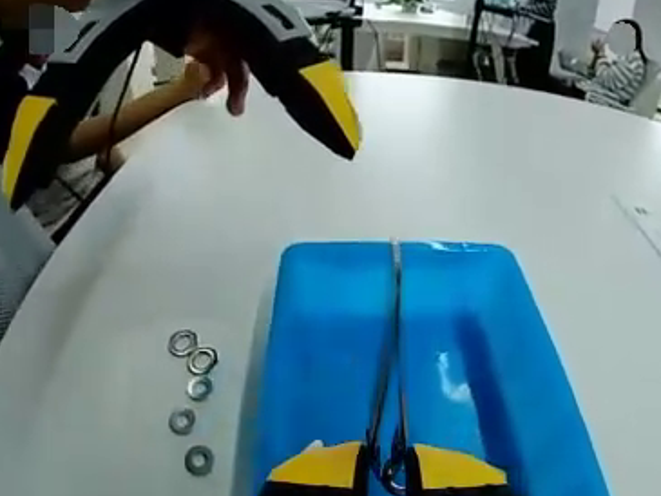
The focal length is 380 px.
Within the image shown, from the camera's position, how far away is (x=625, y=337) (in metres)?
0.198

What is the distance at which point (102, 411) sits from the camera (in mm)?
175

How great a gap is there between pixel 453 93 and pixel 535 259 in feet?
1.480

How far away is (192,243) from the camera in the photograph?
0.947 ft

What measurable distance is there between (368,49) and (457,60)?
64.1 centimetres

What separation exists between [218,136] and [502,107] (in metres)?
0.450

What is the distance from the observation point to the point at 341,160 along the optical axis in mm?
392

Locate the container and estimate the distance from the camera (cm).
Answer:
[488, 355], 19.2 cm

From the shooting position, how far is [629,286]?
0.772ft

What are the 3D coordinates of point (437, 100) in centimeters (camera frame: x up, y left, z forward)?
(24.2, -16.5, 57.0)

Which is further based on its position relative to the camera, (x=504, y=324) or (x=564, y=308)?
(x=564, y=308)

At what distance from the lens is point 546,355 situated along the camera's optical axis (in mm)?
141

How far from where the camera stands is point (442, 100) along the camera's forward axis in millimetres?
571

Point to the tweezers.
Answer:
(393, 355)

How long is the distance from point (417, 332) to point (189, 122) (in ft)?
1.513

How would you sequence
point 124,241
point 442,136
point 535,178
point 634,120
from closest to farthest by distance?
point 124,241 → point 535,178 → point 442,136 → point 634,120

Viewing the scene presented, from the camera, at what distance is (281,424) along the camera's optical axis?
0.478 ft

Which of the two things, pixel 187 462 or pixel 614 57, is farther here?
pixel 614 57

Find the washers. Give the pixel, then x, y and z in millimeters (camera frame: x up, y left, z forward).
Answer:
(191, 393), at (-76, 78, 187)

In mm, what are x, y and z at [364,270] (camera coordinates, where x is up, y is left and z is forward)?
(-12, -18, 202)
